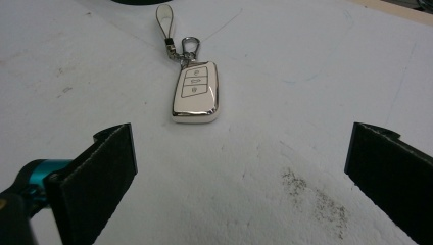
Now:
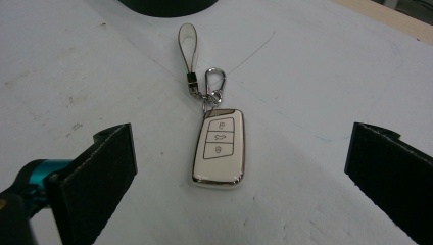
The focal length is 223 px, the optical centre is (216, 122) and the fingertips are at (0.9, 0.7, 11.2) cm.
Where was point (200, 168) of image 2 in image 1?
[179, 105]
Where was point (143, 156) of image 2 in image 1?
[128, 106]
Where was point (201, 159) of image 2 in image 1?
[179, 98]
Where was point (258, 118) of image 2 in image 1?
[231, 71]
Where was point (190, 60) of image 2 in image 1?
[167, 33]
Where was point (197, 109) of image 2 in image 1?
[175, 68]
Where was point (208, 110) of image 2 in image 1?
[185, 64]
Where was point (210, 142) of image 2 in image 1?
[187, 85]
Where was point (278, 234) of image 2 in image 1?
[252, 153]
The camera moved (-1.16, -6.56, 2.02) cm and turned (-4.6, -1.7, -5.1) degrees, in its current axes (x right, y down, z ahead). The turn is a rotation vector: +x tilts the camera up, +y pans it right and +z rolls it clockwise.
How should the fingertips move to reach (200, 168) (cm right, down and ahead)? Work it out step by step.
Match in image 1: (179, 105)
Lens distortion: small
Corrected for the turn = (179, 105) rotated by (4.6, 1.7, 5.1) degrees = (188, 84)
Parallax in y = 84 − 168 = -84 px
Pixels from centre = 84 − 122 = -38 px
Depth = (focal length × move down − pixels from centre × move ahead) ÷ parallax = (223 × (-6.56) − (-38) × 2.02) ÷ (-84) = (-1462.88 − (-76.76)) ÷ (-84) = -1386.12 ÷ (-84) = 16.5 cm
Right of the camera = (x − centre x) × depth ÷ focal length = (200 − 216) × 16.5 ÷ 223 = -1.2 cm
Down from the camera = (y − centre y) × depth ÷ focal length = (168 − 122) × 16.5 ÷ 223 = 3.4 cm
Offset = (right, down, depth) − fingertips = (-1.2, 3.4, 16.5) − (0.9, 0.7, 11.2) = (-2.1, 2.7, 5.3) cm
Would the fingertips close on that exact spot? no
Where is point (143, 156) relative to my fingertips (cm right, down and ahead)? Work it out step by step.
Match in image 1: (128, 106)
Lens distortion: small
Corrected for the turn = (128, 106) rotated by (4.6, 1.7, 5.1) degrees = (137, 81)
Parallax in y = 81 − 156 = -75 px
Pixels from centre = 81 − 122 = -41 px
Depth = (focal length × move down − pixels from centre × move ahead) ÷ parallax = (223 × (-6.56) − (-41) × 2.02) ÷ (-75) = (-1462.88 − (-82.82)) ÷ (-75) = -1380.06 ÷ (-75) = 18.4 cm
Right of the camera = (x − centre x) × depth ÷ focal length = (143 − 216) × 18.4 ÷ 223 = -6.0 cm
Down from the camera = (y − centre y) × depth ÷ focal length = (156 − 122) × 18.4 ÷ 223 = 2.8 cm
Offset = (right, down, depth) − fingertips = (-6.0, 2.8, 18.4) − (0.9, 0.7, 11.2) = (-6.9, 2.1, 7.2) cm
Would the fingertips close on that exact spot? no
